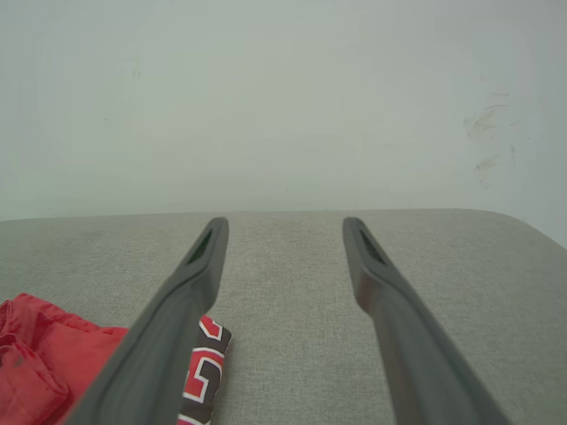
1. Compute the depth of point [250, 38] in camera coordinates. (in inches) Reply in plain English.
In this image, the depth of point [250, 38] is roughly 22.6 in.
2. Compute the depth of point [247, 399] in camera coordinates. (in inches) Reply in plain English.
In this image, the depth of point [247, 399] is roughly 8.5 in.
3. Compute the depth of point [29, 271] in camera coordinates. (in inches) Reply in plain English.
In this image, the depth of point [29, 271] is roughly 14.8 in.
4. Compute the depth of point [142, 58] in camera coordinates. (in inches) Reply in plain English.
In this image, the depth of point [142, 58] is roughly 24.3 in.
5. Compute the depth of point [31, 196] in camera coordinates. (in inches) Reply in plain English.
In this image, the depth of point [31, 196] is roughly 32.2 in.
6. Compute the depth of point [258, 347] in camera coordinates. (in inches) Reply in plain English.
In this image, the depth of point [258, 347] is roughly 9.9 in.
